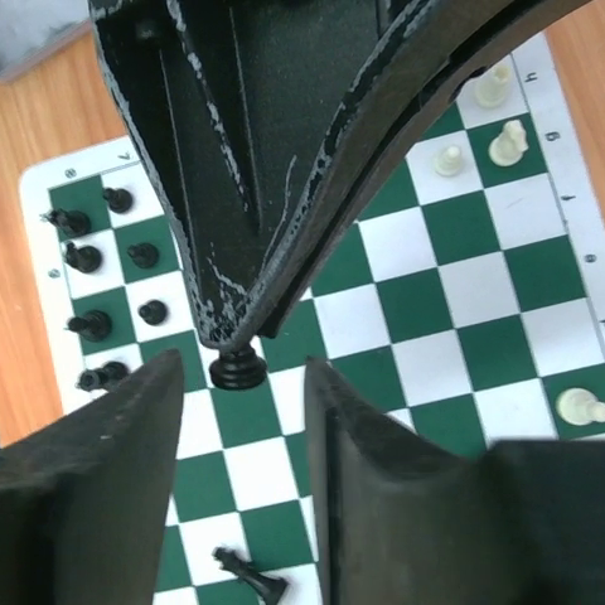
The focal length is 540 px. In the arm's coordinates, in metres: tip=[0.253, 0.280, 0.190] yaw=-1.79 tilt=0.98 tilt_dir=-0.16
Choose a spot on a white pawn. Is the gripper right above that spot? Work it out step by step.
White pawn: pixel (507, 148)
Spot straight below the gripper: (241, 364)
Gap right in the picture ≈ 0.127 m
Gap up in the picture ≈ 0.116 m
Picture right, in the arm's axes = (cos(yaw), sin(yaw)) = (cos(-1.79), sin(-1.79)) = (-0.217, -0.976)
Picture up, in the arm's axes = (-sin(yaw), cos(yaw)) = (0.976, -0.217)
Move = gap right · picture right + gap up · picture up = 0.127 · (-0.217, -0.976) + 0.116 · (0.976, -0.217) = (0.086, -0.149) m
Goal = tip + move = (0.253, 0.280) + (0.086, -0.149) = (0.339, 0.131) m
Distance to move = √(0.086² + (-0.149)²) = 0.172 m
Lined up (within 0.02 m)? 0.172 ≥ 0.02, so no
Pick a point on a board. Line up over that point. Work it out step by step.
Board: pixel (463, 309)
Spot straight below the gripper: (241, 364)
Gap right in the picture ≈ 0.102 m
Gap up in the picture ≈ 0.028 m
Picture right, in the arm's axes = (cos(yaw), sin(yaw)) = (cos(-1.79), sin(-1.79)) = (-0.217, -0.976)
Picture up, in the arm's axes = (-sin(yaw), cos(yaw)) = (0.976, -0.217)
Move = gap right · picture right + gap up · picture up = 0.102 · (-0.217, -0.976) + 0.028 · (0.976, -0.217) = (0.005, -0.106) m
Goal = tip + move = (0.253, 0.280) + (0.005, -0.106) = (0.258, 0.174) m
Distance to move = √(0.005² + (-0.106)²) = 0.106 m
Lined up to begin with (within 0.02 m)? 0.106 ≥ 0.02, so no
